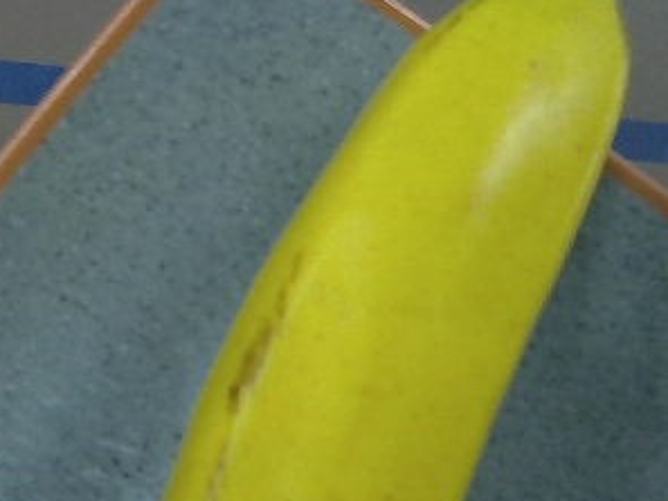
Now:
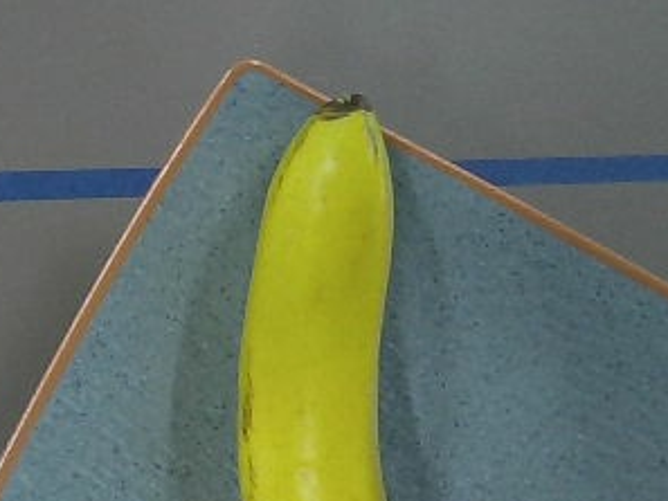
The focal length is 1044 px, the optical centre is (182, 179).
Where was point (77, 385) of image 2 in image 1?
out of view
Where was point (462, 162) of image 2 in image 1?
hidden
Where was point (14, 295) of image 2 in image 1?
out of view
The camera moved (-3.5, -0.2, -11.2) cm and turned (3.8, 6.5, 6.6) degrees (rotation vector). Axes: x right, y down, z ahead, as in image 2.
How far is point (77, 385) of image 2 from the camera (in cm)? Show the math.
Same point in image 1: out of view, so can't triangulate
Depth ≈ 27.9 cm
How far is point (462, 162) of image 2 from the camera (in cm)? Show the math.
Same point in image 1: hidden, so can't triangulate
Depth ≈ 38.1 cm
